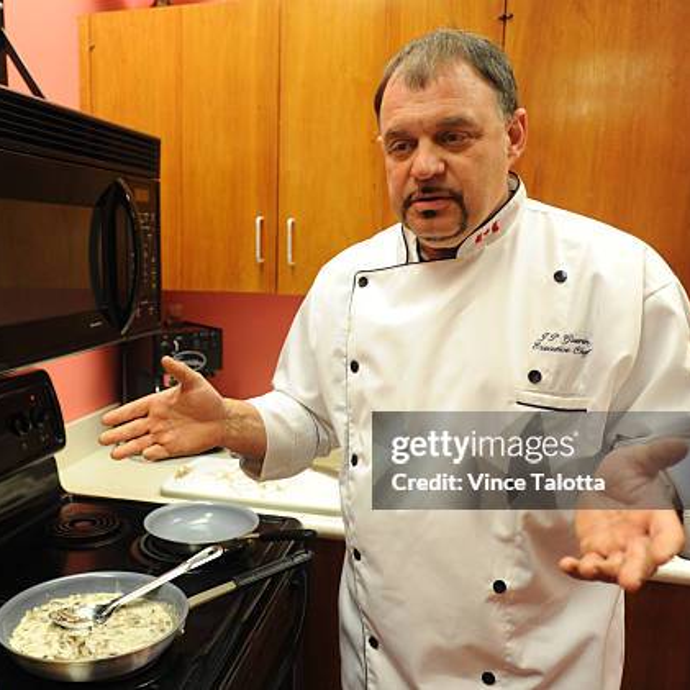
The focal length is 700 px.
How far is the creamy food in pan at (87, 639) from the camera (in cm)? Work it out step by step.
Endpoints: (10, 632), (175, 623)
True size ≈ 21.9 cm
Apparent size = √((175 − 10)² + (632 − 623)²) = 165 px
Depth = focal length × true size ÷ apparent size = 700 × 21.9 ÷ 165 = 92.9 cm
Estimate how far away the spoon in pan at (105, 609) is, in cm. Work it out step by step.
Endpoints: (54, 623), (225, 550)
True size ≈ 26.1 cm
Apparent size = √((225 − 54)² + (623 − 550)²) = 186 px
Depth = focal length × true size ÷ apparent size = 700 × 26.1 ÷ 186 = 98.2 cm
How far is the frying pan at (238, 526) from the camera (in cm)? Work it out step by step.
Endpoints: (144, 530), (311, 530)
True size ≈ 32.0 cm
Apparent size = 311 − 144 = 167 px
Depth = focal length × true size ÷ apparent size = 700 × 32.0 ÷ 167 = 134.1 cm
